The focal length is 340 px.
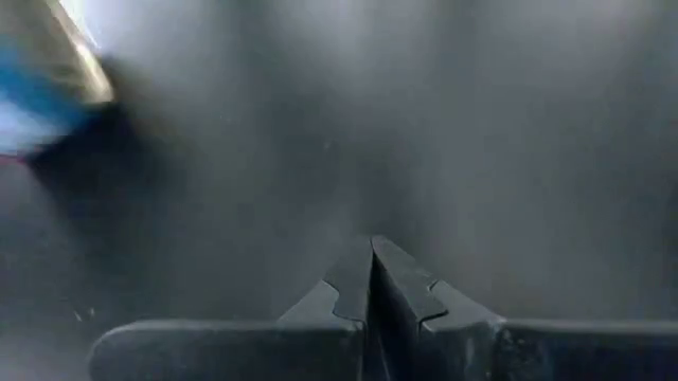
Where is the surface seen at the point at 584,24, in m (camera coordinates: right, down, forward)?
(0.097, -0.067, 0.135)

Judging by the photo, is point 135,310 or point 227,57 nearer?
point 135,310

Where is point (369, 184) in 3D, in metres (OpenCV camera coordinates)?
(0.010, -0.003, 0.121)

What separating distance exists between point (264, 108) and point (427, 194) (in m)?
0.069

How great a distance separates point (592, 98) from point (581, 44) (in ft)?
0.079

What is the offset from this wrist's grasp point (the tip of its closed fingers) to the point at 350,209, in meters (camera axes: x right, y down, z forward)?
(-0.007, -0.014, 0.009)

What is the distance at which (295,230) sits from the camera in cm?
11.8

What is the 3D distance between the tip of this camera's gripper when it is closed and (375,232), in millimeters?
9

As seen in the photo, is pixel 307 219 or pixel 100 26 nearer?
pixel 307 219

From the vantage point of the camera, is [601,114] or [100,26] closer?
[601,114]

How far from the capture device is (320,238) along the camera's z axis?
0.381 feet

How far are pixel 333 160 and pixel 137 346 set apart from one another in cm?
9.6

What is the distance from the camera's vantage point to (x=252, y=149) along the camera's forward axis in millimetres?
127

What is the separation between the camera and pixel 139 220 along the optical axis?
0.121 m

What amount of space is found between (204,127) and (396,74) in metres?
0.077

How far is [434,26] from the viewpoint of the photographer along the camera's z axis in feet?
0.454

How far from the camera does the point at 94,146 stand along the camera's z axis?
13.0cm

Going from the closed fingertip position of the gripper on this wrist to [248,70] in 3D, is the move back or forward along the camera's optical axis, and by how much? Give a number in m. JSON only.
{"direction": "forward", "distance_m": 0.027}

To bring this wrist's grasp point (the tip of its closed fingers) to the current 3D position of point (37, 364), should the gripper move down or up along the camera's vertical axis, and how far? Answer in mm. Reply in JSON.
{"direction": "down", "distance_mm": 36}

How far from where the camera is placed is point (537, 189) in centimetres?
11.7

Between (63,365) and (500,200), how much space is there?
153mm

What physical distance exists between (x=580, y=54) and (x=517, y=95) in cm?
3.2

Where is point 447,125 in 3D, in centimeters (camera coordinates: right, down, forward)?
(3.9, -2.5, 12.6)

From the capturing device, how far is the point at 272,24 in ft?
0.469

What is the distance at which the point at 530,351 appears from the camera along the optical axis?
0.114 ft
